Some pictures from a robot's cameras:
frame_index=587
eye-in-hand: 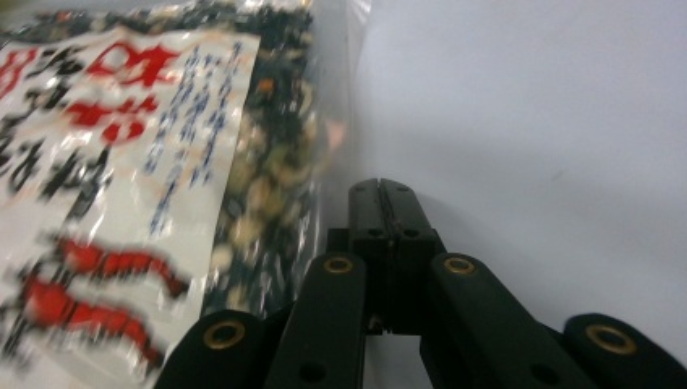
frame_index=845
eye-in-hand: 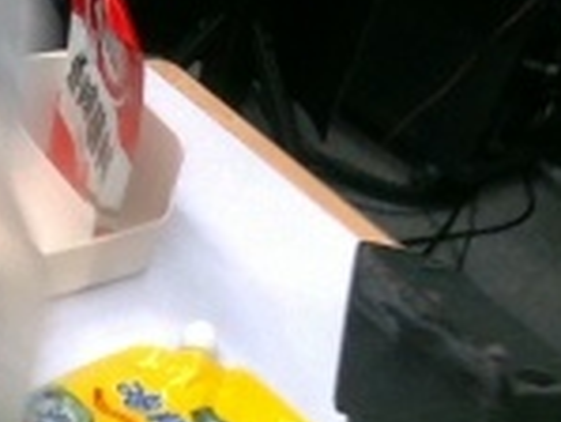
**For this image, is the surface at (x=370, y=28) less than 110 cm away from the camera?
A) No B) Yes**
A)

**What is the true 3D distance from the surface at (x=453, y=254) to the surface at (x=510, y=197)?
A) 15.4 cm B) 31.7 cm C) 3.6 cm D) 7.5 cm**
B)

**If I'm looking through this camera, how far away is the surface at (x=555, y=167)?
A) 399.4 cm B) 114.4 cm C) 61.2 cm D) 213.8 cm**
D)

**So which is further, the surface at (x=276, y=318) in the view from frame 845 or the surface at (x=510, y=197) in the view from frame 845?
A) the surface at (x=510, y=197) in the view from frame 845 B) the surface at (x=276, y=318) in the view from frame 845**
A)

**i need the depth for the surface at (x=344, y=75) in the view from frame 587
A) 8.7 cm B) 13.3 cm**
B)

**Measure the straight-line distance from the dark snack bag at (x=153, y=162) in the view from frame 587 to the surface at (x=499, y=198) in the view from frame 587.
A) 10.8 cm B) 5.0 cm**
A)

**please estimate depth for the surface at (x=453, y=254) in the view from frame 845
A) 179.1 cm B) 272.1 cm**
A)

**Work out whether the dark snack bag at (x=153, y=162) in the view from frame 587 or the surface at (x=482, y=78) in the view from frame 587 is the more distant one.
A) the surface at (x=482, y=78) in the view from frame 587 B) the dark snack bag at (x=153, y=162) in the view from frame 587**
A)

